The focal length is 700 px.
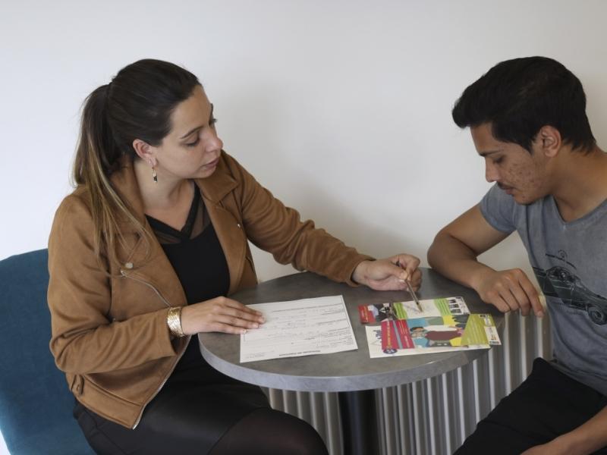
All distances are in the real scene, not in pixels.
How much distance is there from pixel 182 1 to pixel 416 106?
2.60 ft

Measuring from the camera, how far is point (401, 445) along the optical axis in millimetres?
2416

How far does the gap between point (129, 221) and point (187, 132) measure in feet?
0.89

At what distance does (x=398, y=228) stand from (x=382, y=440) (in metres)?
0.76

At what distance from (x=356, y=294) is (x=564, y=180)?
0.58 meters

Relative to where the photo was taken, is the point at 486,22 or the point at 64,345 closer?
the point at 64,345

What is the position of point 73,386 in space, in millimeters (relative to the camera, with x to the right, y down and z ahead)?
(-592, 409, 1806)

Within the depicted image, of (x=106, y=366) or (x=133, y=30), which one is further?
(x=133, y=30)

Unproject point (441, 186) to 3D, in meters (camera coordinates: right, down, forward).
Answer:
(0.44, -0.13, 2.23)

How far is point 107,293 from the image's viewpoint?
1.73 m

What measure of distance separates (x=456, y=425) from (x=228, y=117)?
4.13ft

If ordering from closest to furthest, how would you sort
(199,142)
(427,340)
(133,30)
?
1. (427,340)
2. (199,142)
3. (133,30)

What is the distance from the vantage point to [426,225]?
7.45 ft

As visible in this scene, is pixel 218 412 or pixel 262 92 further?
pixel 262 92

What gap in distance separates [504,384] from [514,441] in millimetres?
691

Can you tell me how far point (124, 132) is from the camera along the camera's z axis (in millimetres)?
1749

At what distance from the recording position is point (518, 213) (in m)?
1.78

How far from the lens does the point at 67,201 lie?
5.71ft

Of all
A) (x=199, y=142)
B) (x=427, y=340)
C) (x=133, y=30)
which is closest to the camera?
(x=427, y=340)

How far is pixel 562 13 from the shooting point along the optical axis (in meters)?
2.03

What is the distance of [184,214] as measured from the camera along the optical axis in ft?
6.24

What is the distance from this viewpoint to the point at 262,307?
1.77 meters

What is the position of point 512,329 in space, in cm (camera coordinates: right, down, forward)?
(65, 32, 217)
